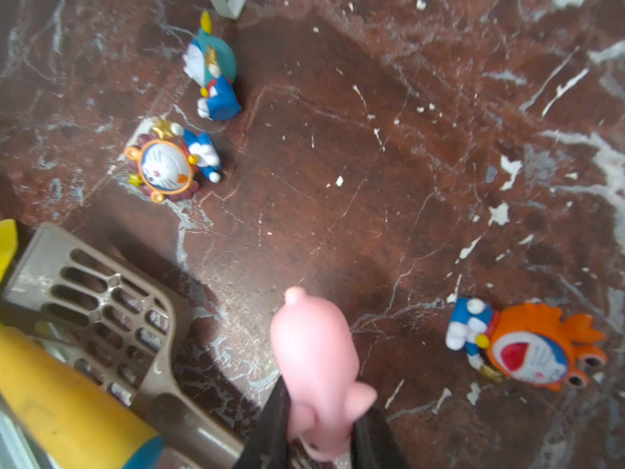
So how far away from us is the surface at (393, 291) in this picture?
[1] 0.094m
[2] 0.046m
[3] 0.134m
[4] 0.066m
3
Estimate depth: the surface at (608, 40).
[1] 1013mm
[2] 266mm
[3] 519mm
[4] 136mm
4
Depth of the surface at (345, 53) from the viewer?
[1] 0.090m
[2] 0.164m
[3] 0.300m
2
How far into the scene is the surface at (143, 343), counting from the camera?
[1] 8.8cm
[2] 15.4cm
2
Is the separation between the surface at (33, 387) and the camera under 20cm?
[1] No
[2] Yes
2
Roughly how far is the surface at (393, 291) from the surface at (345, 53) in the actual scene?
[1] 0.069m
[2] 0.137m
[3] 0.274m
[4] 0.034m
2
